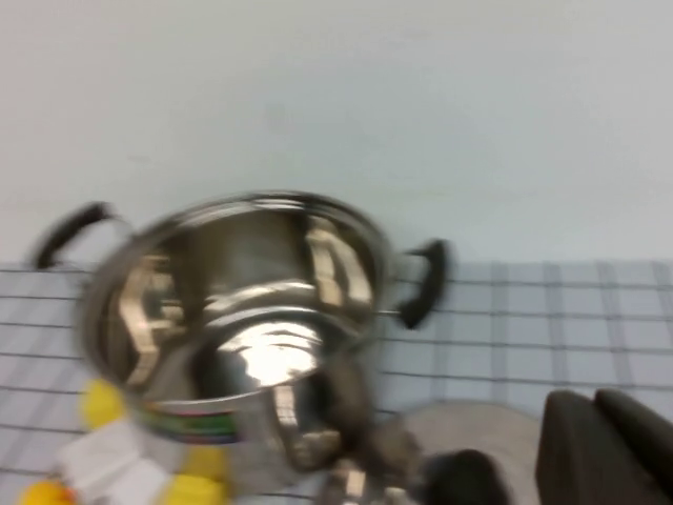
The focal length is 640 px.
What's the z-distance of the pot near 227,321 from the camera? Approx. 0.586m
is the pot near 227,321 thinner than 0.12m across No
